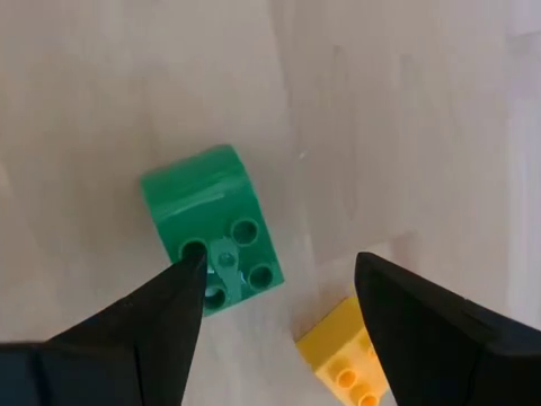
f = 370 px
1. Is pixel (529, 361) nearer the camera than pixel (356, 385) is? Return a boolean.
true
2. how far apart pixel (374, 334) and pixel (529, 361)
Estimated: 1.8 inches.
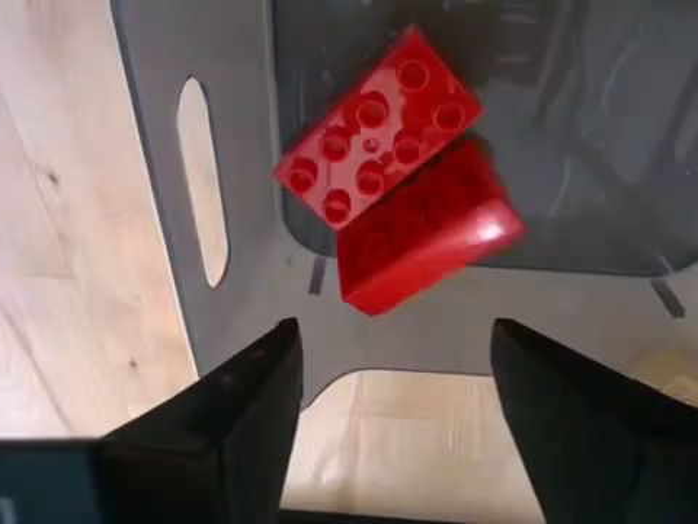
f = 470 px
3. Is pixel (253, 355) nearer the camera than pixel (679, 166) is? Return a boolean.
true
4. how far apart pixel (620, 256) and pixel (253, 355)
Estimated: 6.6 inches.
